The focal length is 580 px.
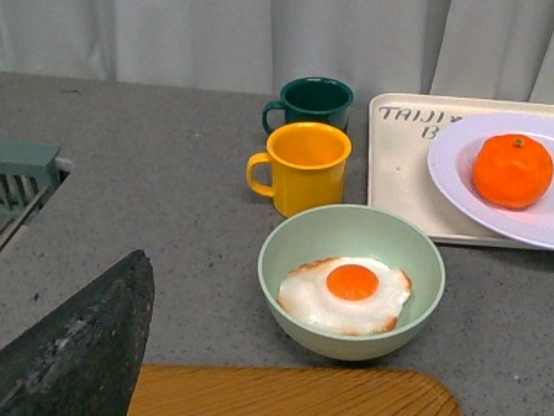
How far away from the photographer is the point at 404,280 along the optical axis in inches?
17.83

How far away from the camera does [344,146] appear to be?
1.741ft

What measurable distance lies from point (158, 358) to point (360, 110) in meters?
0.42

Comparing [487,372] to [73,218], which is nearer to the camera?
[487,372]

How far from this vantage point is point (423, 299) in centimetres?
41.9

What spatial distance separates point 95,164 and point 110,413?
0.58 metres

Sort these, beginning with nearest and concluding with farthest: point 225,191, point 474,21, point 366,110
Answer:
point 225,191 → point 474,21 → point 366,110

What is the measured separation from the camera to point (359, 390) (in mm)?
391

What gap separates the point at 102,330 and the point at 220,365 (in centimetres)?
35.2

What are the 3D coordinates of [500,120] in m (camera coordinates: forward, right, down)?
(0.652, 0.261, -0.102)

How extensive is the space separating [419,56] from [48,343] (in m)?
0.68

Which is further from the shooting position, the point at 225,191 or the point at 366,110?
the point at 366,110

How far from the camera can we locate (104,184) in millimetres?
607

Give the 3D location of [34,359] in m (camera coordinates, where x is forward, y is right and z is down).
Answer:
(0.076, -0.029, 0.018)

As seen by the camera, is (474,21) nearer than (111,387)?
No

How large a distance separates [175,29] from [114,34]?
8.7 centimetres

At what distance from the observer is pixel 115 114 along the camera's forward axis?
720 mm

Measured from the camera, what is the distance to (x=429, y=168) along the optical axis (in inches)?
22.42

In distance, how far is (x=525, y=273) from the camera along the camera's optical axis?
49.4 centimetres

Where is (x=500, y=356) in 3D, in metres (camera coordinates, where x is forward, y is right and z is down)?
(0.424, 0.166, 0.110)

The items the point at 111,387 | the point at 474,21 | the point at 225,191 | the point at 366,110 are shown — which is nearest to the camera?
the point at 111,387

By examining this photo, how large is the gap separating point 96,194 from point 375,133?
1.021 feet

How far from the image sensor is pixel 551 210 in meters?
0.56
